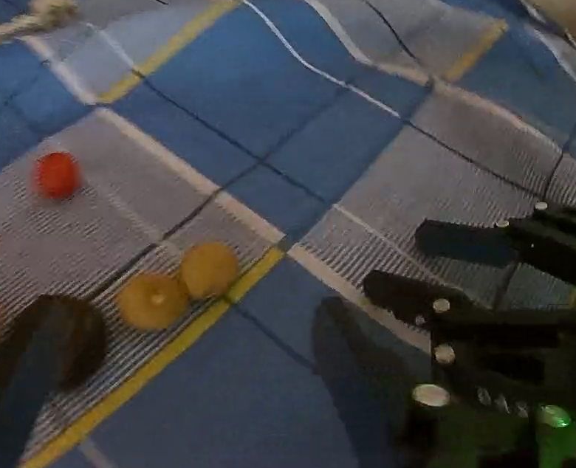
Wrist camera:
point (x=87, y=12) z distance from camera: 0.325 m
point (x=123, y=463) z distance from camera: 0.165 m
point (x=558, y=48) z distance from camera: 0.369 m
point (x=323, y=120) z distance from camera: 0.288 m
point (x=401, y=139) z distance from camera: 0.287 m
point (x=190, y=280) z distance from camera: 0.198 m
